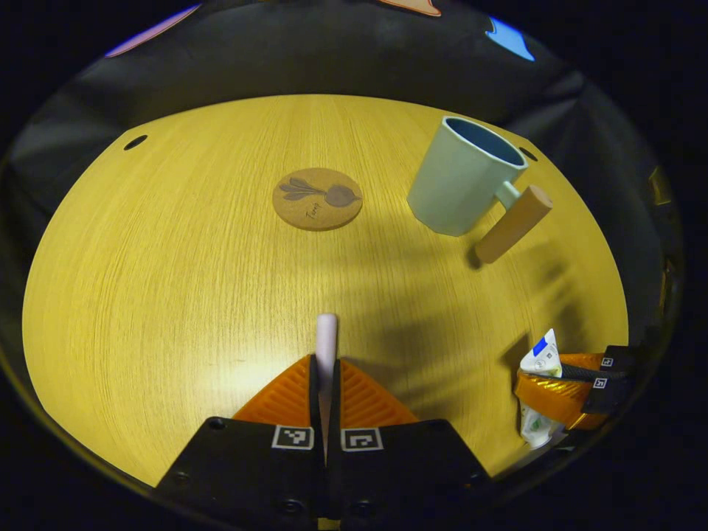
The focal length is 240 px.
- From the camera's point of view, is the cup or the round cork coaster farther away?
- the round cork coaster
- Looking at the round cork coaster, how wide is it?
- 8.0 cm
